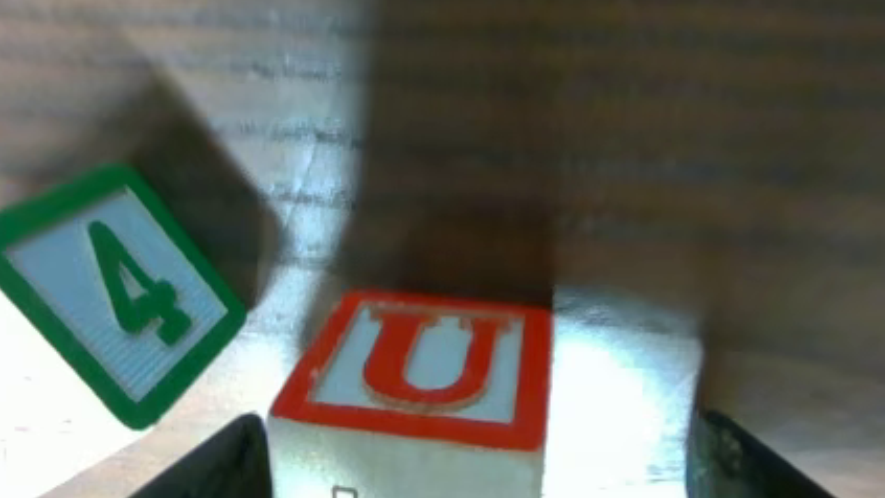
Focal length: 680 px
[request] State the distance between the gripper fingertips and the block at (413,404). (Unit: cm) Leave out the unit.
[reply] 2.4
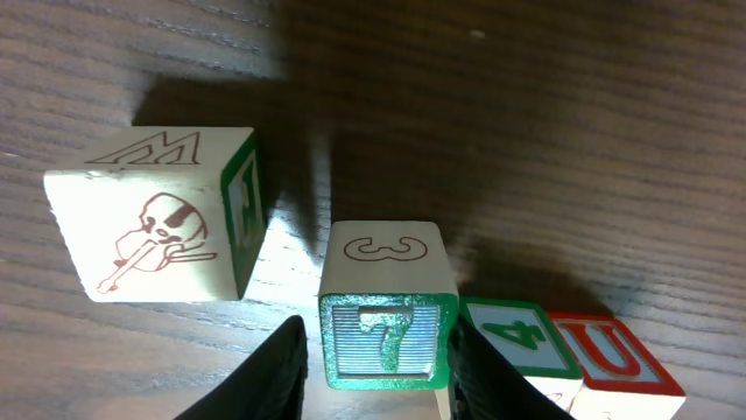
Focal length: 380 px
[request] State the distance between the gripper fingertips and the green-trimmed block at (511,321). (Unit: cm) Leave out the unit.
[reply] 4.5
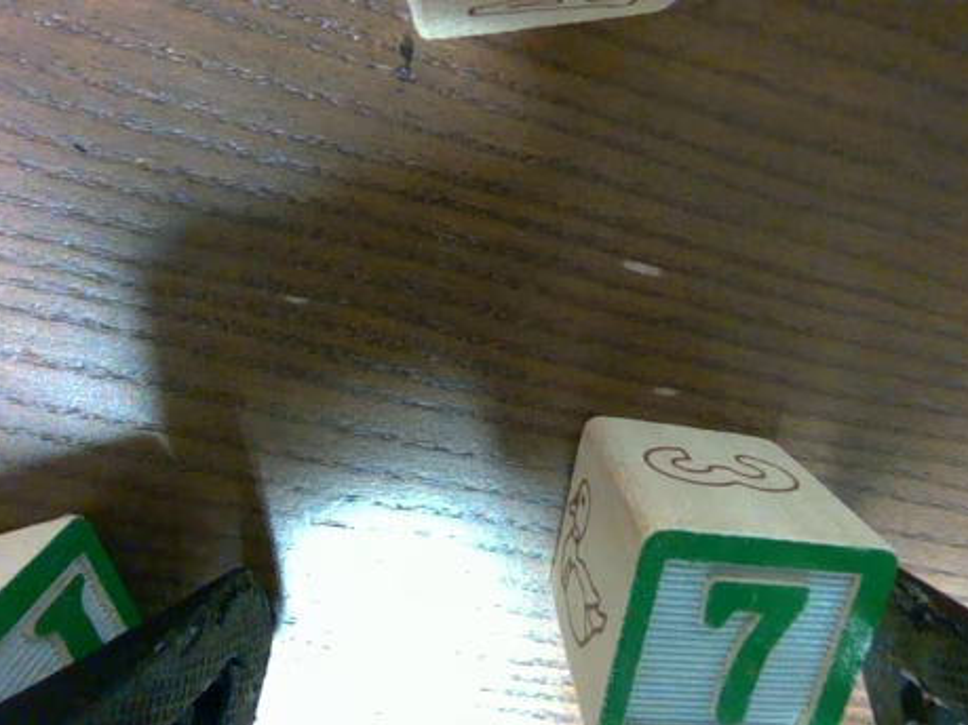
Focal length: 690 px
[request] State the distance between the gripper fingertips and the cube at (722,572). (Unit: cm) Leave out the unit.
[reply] 3.2
